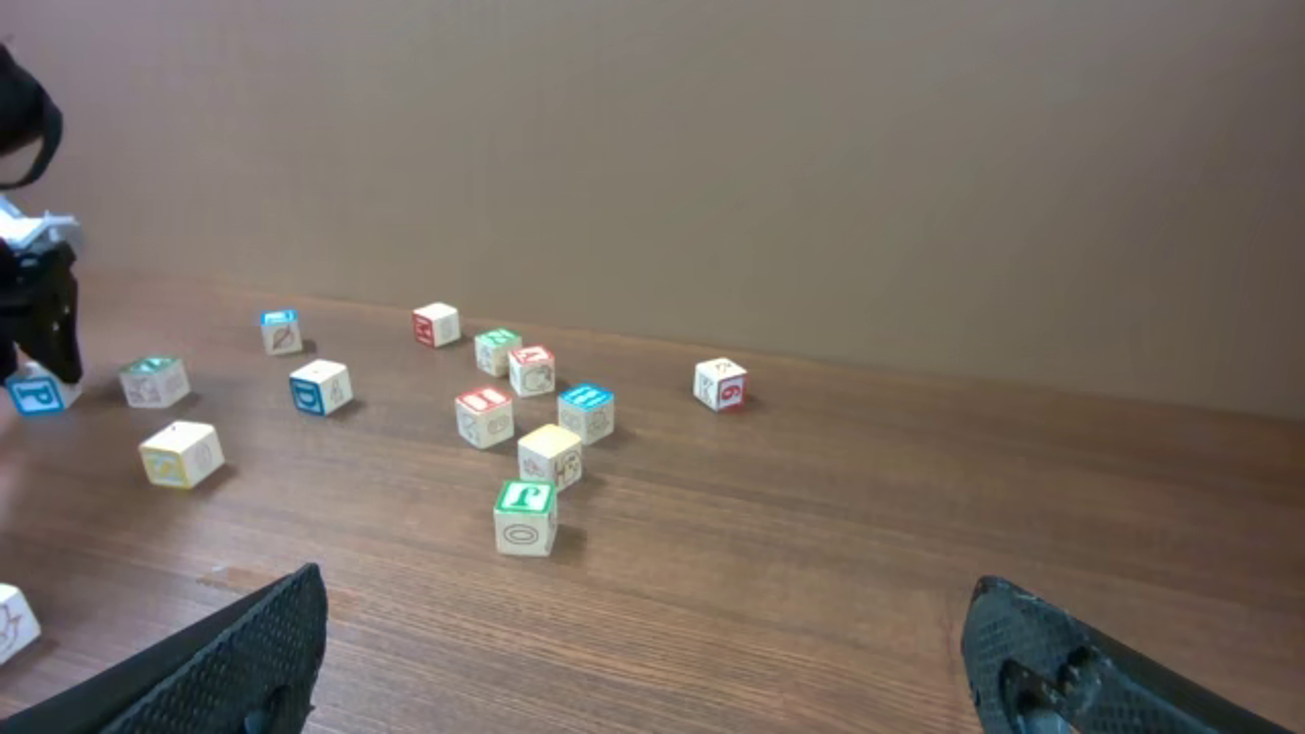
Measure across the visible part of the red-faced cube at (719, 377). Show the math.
Actual size ~ 4.0 cm
Endpoints: (719, 359), (719, 410)
Size in the image = 410 - 359 = 51 px
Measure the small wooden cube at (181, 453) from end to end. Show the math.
Actual size ~ 4.2 cm
Endpoints: (172, 425), (192, 487)
Size in the image = sqrt((192 - 172)**2 + (487 - 425)**2) = 65 px
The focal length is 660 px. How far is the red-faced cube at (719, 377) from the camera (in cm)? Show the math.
Depth = focal length * actual size / size in the image = 660 * 4.0 / 51 = 51.8 cm
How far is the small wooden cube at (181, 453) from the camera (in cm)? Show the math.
Depth = focal length * actual size / size in the image = 660 * 4.2 / 65 = 42.6 cm
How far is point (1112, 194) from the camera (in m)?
0.505
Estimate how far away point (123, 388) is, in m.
0.520
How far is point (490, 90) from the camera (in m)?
0.588
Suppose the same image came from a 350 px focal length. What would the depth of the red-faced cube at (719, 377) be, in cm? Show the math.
Depth = focal length * actual size / size in the image = 350 * 4.0 / 51 = 27.5 cm
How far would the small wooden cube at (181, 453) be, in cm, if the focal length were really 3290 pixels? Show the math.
Depth = focal length * actual size / size in the image = 3290 * 4.2 / 65 = 212.6 cm
